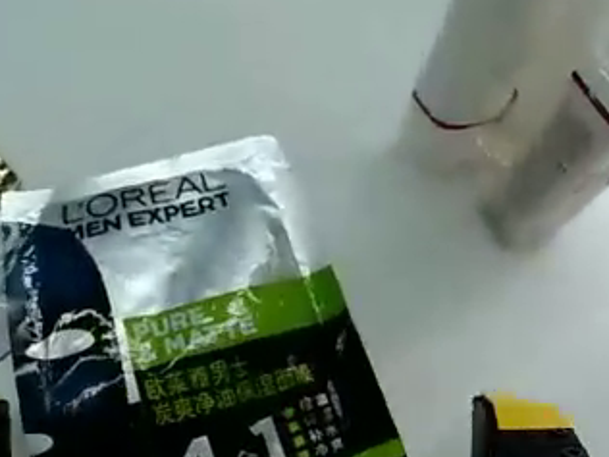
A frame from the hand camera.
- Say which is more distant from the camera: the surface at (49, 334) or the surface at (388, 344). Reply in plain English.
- That's the surface at (388, 344).
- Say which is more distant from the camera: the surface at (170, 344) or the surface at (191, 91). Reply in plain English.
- That's the surface at (191, 91).
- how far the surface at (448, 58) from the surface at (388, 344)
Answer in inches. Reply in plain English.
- It's about 4.1 inches.
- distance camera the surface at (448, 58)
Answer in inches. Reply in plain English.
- It's about 5.3 inches away.
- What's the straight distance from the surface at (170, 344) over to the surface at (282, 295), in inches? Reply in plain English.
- I get 1.6 inches.
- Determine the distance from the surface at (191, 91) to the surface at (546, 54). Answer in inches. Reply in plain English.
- My estimate is 6.4 inches.
